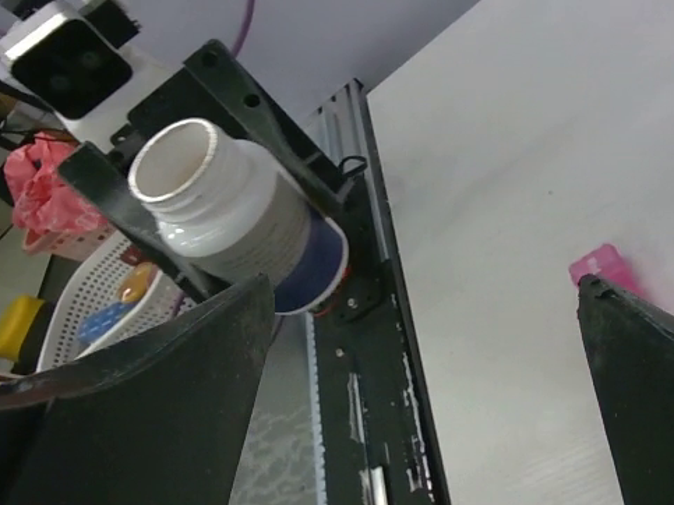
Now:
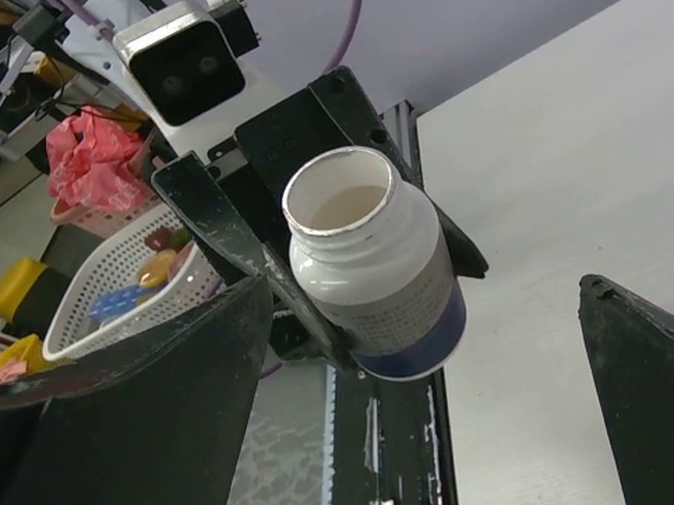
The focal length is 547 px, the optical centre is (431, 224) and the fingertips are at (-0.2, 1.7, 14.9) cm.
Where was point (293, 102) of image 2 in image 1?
[176, 82]
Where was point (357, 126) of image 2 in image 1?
[233, 94]
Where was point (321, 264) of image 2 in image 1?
[175, 225]
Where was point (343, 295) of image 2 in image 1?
[205, 248]
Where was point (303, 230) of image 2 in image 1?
[144, 199]
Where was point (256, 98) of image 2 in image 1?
[145, 83]
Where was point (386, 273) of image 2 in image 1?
[231, 224]
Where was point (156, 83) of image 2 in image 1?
[44, 84]
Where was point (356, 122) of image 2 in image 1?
[231, 90]
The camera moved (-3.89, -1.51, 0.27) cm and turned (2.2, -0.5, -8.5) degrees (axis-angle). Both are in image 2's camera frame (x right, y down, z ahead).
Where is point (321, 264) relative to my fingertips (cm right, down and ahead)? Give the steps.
Match in image 1: (175, 225)
Lens distortion: small
Without the rotation = (175, 225) rotated by (-2.2, 0.5, 8.5) degrees = (182, 209)
Parallax in x = 182 − 321 = -139 px
Pixels from centre = 182 − 431 = -249 px
Depth = (focal length × move right − pixels from centre × move ahead) / parallax = (547 × (-3.89) − (-249) × 0.27) / (-139) = (-2127.83 − (-67.23)) / (-139) = -2060.6 / (-139) = 14.8 cm
Right of the camera = (x − centre x) × depth / focal length = (321 − 431) × 14.8 / 547 = -3.0 cm
Down from the camera = (y − centre y) × depth / focal length = (264 − 224) × 14.8 / 547 = 1.1 cm
Offset = (right, down, depth) − fingertips = (-3.0, 1.1, 14.8) − (-0.2, 1.7, 14.9) = (-2.8, -0.6, -0.1) cm
Between the fingers? maybe
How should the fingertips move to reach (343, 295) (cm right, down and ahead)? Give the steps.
Match in image 1: (205, 248)
Lens distortion: small
Without the rotation = (205, 248) rotated by (-2.2, 0.5, 8.5) degrees = (208, 236)
Parallax in x = 208 − 343 = -135 px
Pixels from centre = 208 − 431 = -223 px
Depth = (focal length × move right − pixels from centre × move ahead) / parallax = (547 × (-3.89) − (-223) × 0.27) / (-135) = (-2127.83 − (-60.21)) / (-135) = -2067.62 / (-135) = 15.3 cm
Right of the camera = (x − centre x) × depth / focal length = (343 − 431) × 15.3 / 547 = -2.5 cm
Down from the camera = (y − centre y) × depth / focal length = (295 − 224) × 15.3 / 547 = 2.0 cm
Offset = (right, down, depth) − fingertips = (-2.5, 2.0, 15.3) − (-0.2, 1.7, 14.9) = (-2.3, 0.3, 0.4) cm
Between the fingers? maybe
